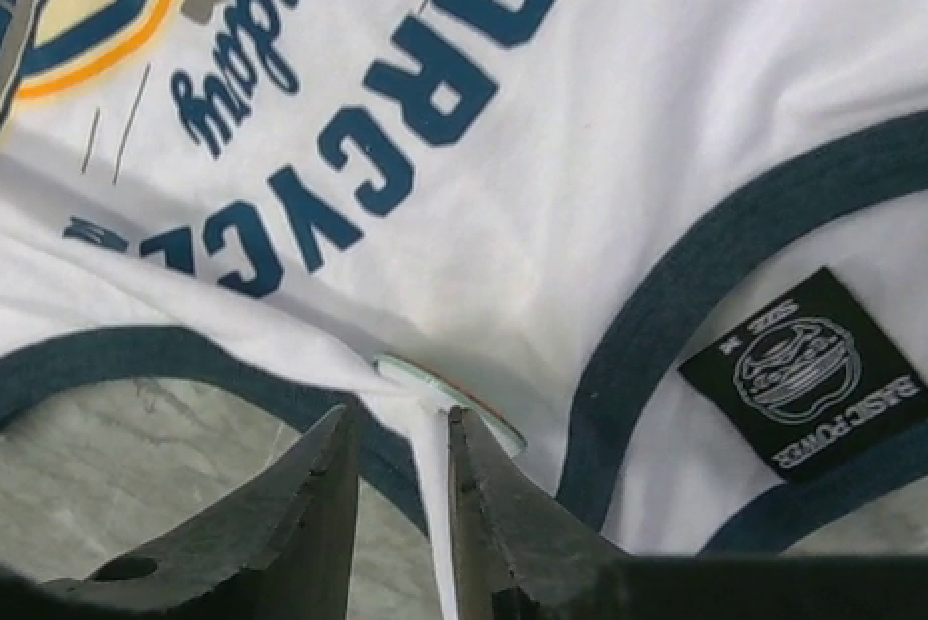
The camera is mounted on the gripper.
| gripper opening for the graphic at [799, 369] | 27 mm |
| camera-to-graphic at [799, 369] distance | 179 mm |
